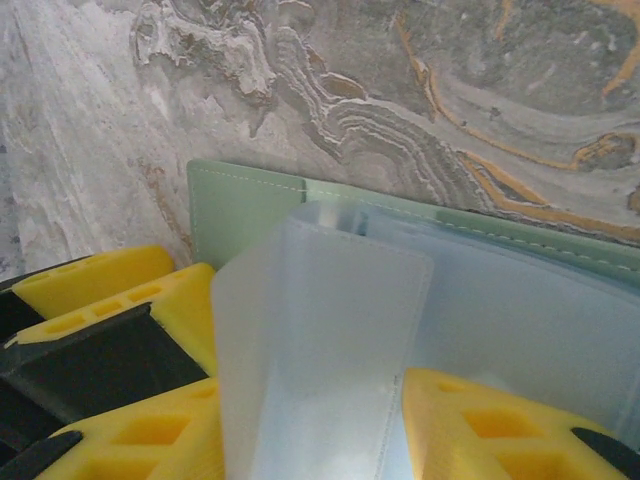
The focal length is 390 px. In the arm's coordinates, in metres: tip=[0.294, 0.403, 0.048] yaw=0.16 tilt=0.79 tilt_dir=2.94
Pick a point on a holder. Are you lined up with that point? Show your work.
Holder: pixel (235, 205)
Going straight down, the gripper lands at: (347, 374)
Error right in the picture ≈ -0.071 m
Error up in the picture ≈ 0.038 m
Picture right, in the arm's axes = (cos(yaw), sin(yaw)) = (cos(0.16), sin(0.16)) = (0.987, 0.159)
Picture up, in the arm's axes = (-sin(yaw), cos(yaw)) = (-0.159, 0.987)
Move = error right * picture right + error up * picture up = -0.071 * (0.987, 0.159) + 0.038 * (-0.159, 0.987) = (-0.076, 0.026) m
New position = tip + move = (0.294, 0.403) + (-0.076, 0.026) = (0.218, 0.429) m
Length of the move = sqrt((-0.076)^2 + 0.026^2) = 0.080 m
Lined up (within 0.02 m)? 0.080 >= 0.02, so no
